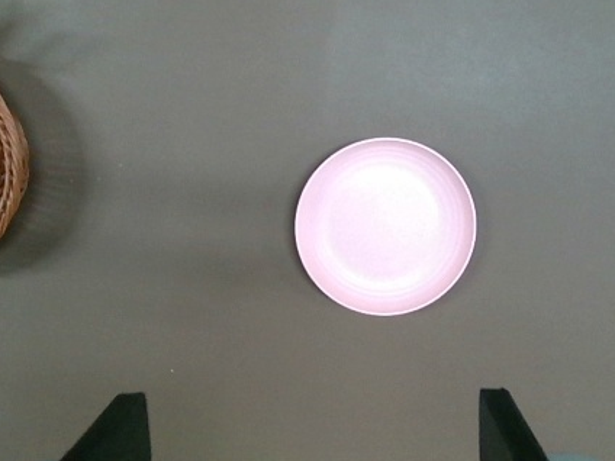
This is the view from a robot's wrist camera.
Let me check the distance from the spot at (430, 432) to the spot at (153, 23).
A: 56.6 centimeters
B: 20.5 centimeters
C: 34.1 centimeters
A: 56.6 centimeters

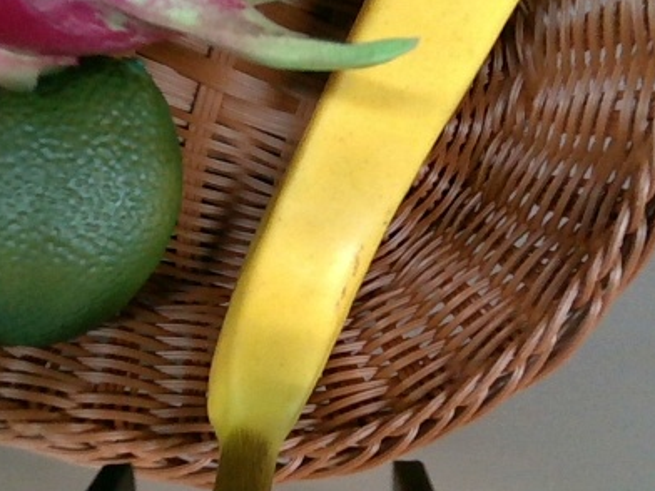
Let me check the distance from the spot at (14, 465) to the spot at (365, 99).
A: 6.8 centimeters
B: 21.4 centimeters
C: 12.1 centimeters
B: 21.4 centimeters

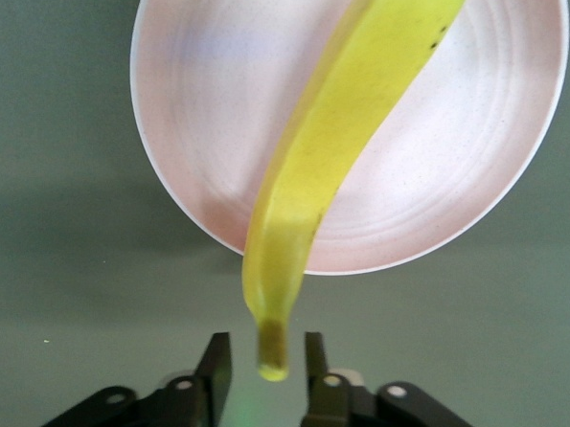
Let me check the distance from the spot at (536, 174) to the spot at (20, 306).
A: 38.1 centimeters
B: 7.1 centimeters
C: 12.4 centimeters
D: 21.7 centimeters
A: 38.1 centimeters

